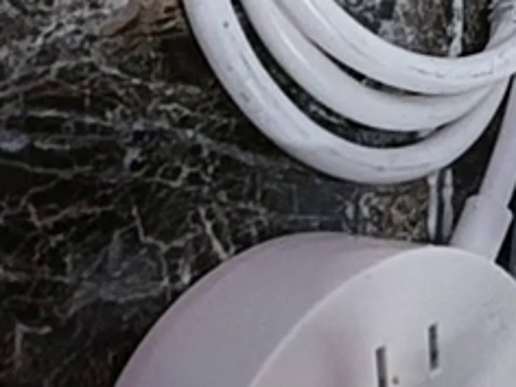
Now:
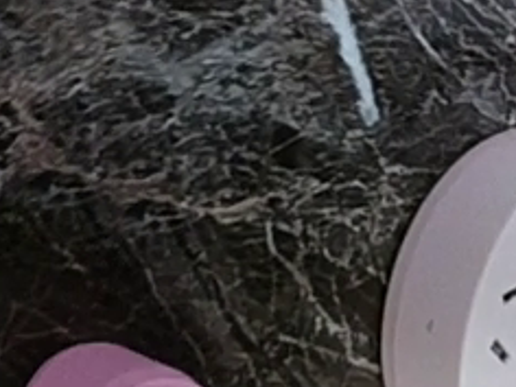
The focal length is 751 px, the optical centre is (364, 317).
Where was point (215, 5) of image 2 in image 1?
out of view
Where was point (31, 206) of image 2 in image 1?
out of view
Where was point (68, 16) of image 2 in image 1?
out of view
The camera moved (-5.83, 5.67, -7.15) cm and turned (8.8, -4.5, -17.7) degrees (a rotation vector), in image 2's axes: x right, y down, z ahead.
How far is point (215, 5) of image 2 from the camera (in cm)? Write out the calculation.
Match in image 1: out of view, so can't triangulate
Depth: about 13.5 cm
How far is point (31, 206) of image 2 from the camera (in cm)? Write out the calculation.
Match in image 1: out of view, so can't triangulate
Depth: about 12.4 cm
